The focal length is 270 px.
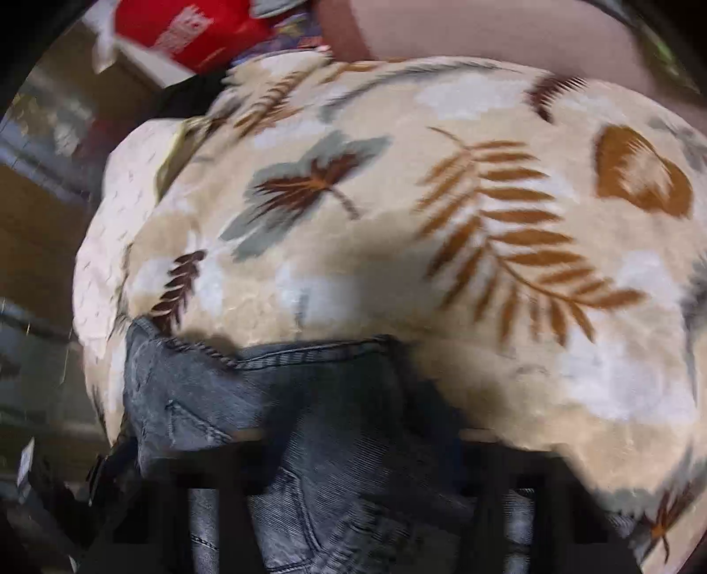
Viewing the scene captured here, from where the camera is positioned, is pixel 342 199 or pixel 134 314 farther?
pixel 134 314

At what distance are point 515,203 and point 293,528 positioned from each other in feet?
0.793

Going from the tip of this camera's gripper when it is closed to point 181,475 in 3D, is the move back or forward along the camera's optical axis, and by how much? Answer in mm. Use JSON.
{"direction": "back", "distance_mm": 72}

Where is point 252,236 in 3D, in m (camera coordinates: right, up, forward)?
(-0.091, 0.063, 0.213)

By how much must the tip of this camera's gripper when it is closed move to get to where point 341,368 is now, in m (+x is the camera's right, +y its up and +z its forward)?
(-0.010, 0.007, 0.007)

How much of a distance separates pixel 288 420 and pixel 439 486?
85 mm

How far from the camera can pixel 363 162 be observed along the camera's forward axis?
0.637ft

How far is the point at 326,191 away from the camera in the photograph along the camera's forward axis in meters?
0.195

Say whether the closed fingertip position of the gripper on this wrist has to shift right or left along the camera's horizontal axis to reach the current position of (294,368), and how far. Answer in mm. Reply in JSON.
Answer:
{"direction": "left", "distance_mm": 37}

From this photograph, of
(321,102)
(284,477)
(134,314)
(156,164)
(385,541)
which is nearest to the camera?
(385,541)

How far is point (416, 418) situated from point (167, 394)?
15.6 centimetres

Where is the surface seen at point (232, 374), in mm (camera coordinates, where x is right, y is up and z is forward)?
(-75, -39, 147)

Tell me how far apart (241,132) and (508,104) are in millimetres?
316

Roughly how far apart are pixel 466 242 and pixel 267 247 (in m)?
0.144

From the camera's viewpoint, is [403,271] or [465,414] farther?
[403,271]

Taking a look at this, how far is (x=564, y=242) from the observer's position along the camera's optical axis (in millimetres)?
126

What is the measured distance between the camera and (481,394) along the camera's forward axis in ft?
0.403

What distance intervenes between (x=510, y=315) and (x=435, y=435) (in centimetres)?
7.3

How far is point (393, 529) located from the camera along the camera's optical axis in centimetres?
9.9

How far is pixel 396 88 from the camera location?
217 millimetres

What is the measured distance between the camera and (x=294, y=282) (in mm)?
176

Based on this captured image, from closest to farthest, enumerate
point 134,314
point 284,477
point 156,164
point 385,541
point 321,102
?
point 385,541, point 284,477, point 134,314, point 321,102, point 156,164

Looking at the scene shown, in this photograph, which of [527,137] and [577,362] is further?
[527,137]

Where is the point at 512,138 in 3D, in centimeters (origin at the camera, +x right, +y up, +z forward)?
(12.0, 13.4, 15.6)

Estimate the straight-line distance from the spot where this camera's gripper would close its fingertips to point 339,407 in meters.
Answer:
0.017

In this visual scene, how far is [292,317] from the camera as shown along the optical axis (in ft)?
0.553

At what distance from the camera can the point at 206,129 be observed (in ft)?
1.142
